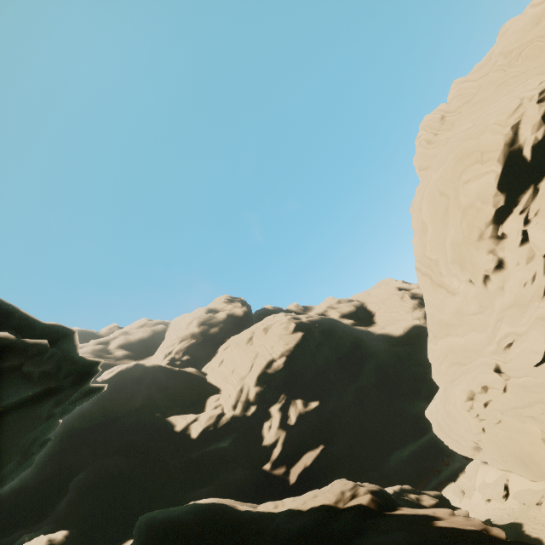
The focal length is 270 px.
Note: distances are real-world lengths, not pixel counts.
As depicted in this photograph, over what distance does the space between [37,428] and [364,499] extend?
13411 mm

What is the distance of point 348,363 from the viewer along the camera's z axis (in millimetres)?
55500

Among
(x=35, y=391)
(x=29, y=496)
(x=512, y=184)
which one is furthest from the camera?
(x=29, y=496)

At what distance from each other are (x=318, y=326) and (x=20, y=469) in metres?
52.3

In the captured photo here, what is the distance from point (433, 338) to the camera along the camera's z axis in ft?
90.6

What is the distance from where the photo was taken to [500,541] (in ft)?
27.3

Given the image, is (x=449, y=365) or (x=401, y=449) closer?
(x=449, y=365)

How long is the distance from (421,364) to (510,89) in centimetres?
5421

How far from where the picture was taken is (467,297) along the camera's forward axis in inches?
974

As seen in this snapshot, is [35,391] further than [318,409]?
No

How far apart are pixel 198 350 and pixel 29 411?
2440 inches

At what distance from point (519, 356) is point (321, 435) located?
32463 millimetres

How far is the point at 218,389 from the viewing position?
53.7m

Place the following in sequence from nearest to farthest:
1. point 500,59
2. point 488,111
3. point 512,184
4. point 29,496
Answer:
point 512,184 → point 488,111 → point 500,59 → point 29,496

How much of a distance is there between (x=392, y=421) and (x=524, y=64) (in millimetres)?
50454

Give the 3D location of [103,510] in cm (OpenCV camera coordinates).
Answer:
(-1955, 2753, 3152)

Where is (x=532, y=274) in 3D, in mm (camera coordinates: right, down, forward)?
(18512, 151, 19391)

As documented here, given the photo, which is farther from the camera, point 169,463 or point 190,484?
point 169,463

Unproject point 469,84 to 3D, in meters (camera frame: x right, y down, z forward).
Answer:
(25.50, -24.29, 35.25)

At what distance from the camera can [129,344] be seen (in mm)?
77688

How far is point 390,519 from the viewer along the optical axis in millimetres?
10281

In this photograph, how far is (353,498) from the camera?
11.7 metres

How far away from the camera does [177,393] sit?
5516 cm
